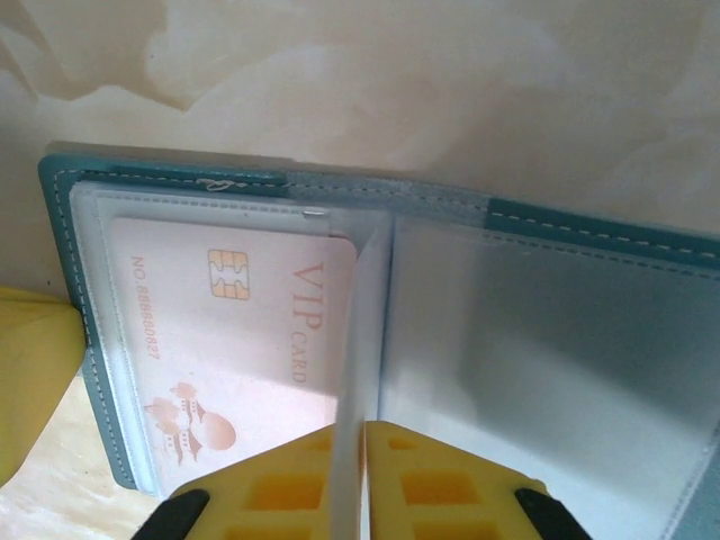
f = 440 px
> Is the spot at pixel x=666, y=365 at less than 150 mm from the camera?
A. Yes
B. No
A. Yes
> Camera distance of the open card holder at x=585, y=221?
A. 89 mm
B. 47 mm
A. 89 mm
> Using depth, how far is the thin pale leaf at x=362, y=326 from the spot at pixel x=230, y=176?
A. 22 mm
B. 43 mm
B. 43 mm
> What's the straight distance from the spot at pixel x=655, y=302 over to the open card holder at x=585, y=221?
A. 44 mm
B. 22 mm
B. 22 mm
> The spot at pixel x=655, y=302 closer than 200 mm to the lens?
A. No
B. Yes
B. Yes
> how far apart the spot at pixel x=666, y=365 and the spot at pixel x=267, y=83
A. 101 mm
B. 534 mm
C. 176 mm
D. 307 mm
A. 101 mm
> Depth to the thin pale leaf at x=362, y=326, please.
A. 48 mm
B. 97 mm
B. 97 mm
